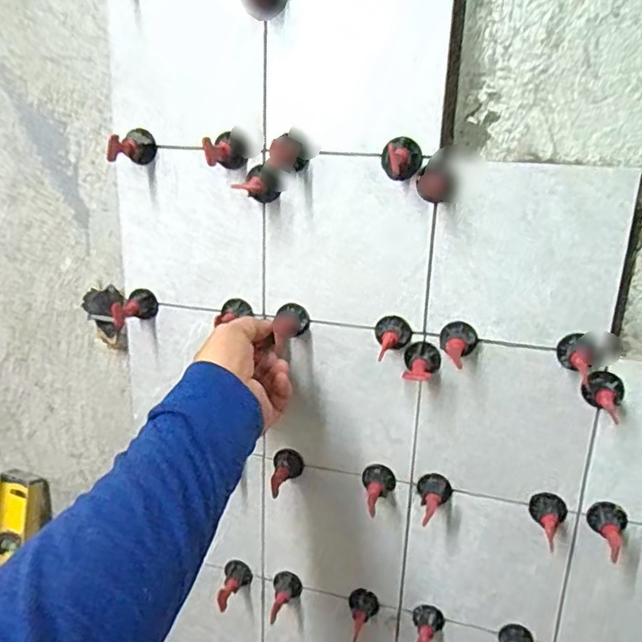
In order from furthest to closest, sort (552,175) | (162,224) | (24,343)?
1. (24,343)
2. (162,224)
3. (552,175)

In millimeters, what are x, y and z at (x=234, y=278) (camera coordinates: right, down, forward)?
(-82, -40, 555)

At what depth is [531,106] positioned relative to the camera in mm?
465

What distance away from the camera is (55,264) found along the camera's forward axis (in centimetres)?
63.5

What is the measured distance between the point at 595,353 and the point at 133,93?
1.508 ft

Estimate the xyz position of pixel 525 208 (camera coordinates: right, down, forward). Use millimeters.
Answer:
(163, -90, 469)

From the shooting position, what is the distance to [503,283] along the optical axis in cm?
48.9

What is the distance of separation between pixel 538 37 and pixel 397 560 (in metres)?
0.492

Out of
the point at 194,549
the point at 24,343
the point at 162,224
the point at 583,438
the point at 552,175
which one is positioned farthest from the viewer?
the point at 24,343

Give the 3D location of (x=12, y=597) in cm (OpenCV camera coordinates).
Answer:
(-14.8, 13.2, 28.0)

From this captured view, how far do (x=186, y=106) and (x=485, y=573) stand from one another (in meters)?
0.524

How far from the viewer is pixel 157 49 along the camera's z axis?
51.2 centimetres

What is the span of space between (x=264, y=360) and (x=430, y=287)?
0.159m

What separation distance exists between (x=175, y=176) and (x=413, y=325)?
0.258 m

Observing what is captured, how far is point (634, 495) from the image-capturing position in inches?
20.16

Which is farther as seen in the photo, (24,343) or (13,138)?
(24,343)

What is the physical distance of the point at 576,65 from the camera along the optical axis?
0.449 metres

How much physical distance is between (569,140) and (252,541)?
19.76 inches

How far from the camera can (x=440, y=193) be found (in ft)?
1.580

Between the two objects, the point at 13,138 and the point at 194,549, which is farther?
the point at 13,138

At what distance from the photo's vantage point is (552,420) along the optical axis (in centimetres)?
51.1

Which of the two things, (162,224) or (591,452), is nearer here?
(591,452)

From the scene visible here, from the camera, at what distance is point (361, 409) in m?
0.561
